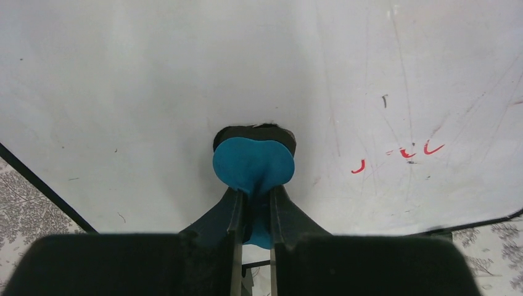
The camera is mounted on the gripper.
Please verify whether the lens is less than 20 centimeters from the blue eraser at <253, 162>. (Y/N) Y
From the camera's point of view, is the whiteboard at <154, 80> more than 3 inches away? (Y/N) Y
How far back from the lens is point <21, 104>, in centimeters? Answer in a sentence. Point <21, 104> appears at a camera distance of 12.3 centimeters.
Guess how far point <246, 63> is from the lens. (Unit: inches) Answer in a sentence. The z-distance from the camera to point <246, 63> is 4.4 inches.
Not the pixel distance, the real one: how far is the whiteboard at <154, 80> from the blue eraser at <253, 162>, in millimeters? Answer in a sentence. The distance from the whiteboard at <154, 80> to the blue eraser at <253, 162> is 57 millimeters.
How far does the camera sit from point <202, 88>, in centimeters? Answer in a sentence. The camera sees point <202, 88> at a depth of 11.9 centimeters.
